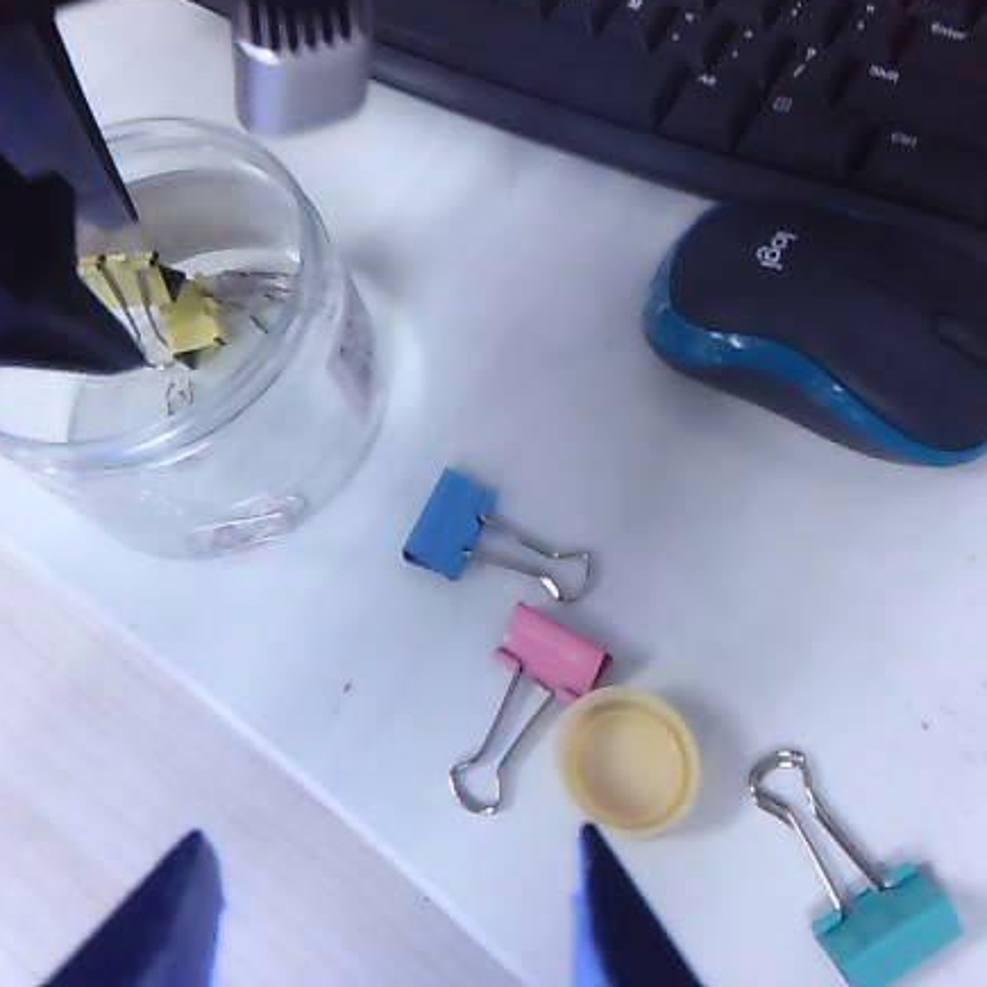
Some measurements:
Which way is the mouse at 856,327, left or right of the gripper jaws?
right
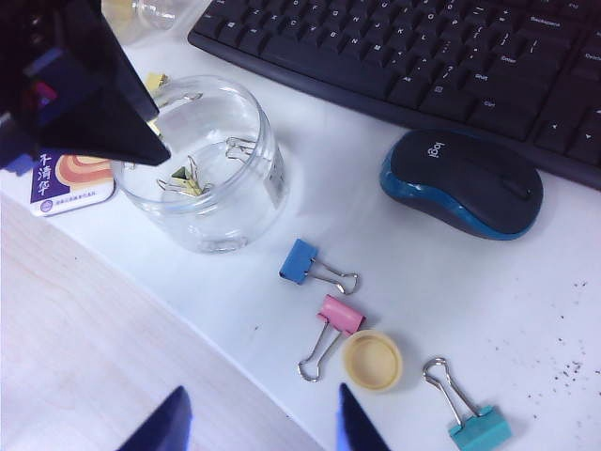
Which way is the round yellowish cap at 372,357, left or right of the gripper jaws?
right
